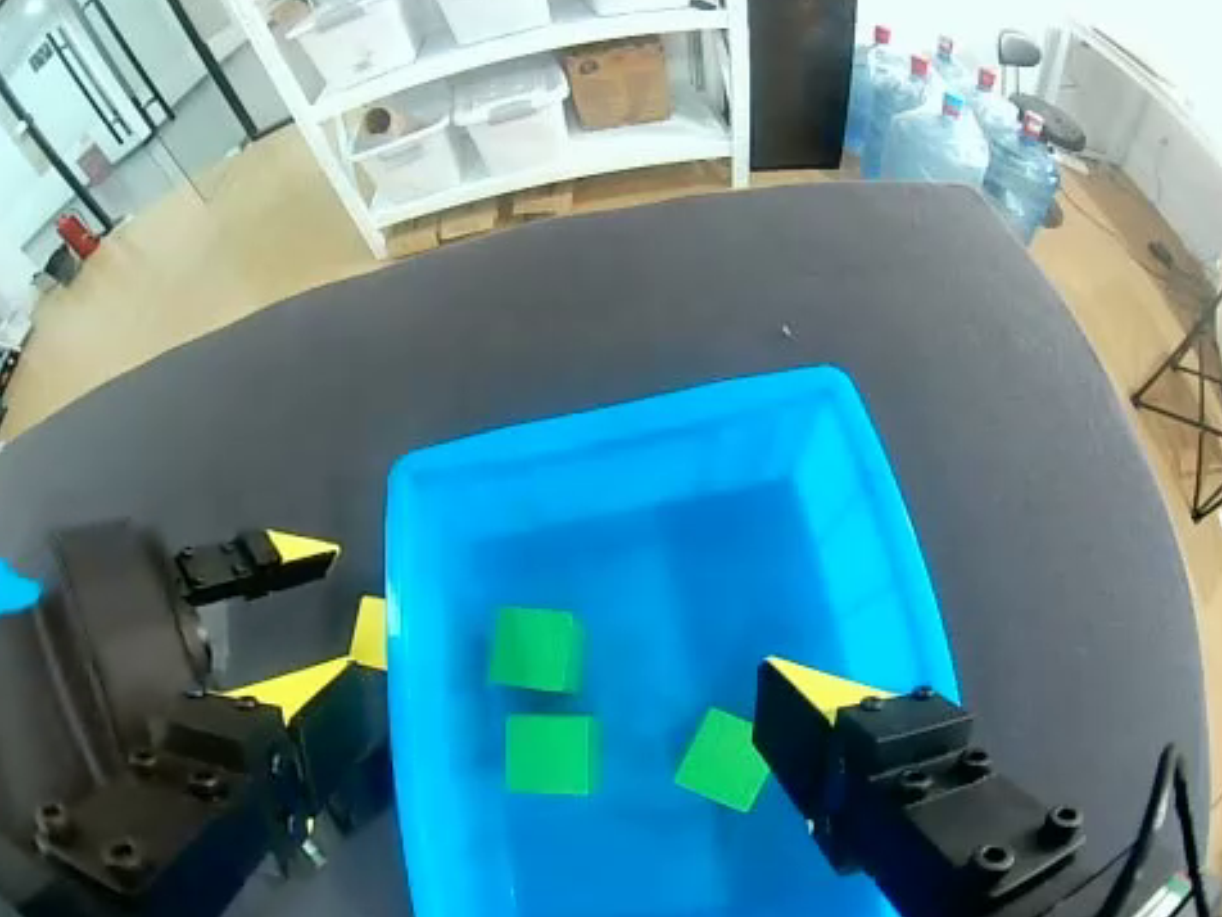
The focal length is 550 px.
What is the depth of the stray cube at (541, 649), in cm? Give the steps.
Real size: about 3.2 cm
Endpoints: (494, 643), (581, 655)
Size in the image = sqrt((581 - 494)^2 + (655 - 643)^2) = 88 px
Depth = focal length * real size / size in the image = 550 * 3.2 / 88 = 20.0 cm
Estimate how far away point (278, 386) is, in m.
0.327
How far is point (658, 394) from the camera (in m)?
0.266
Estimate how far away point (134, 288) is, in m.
1.998
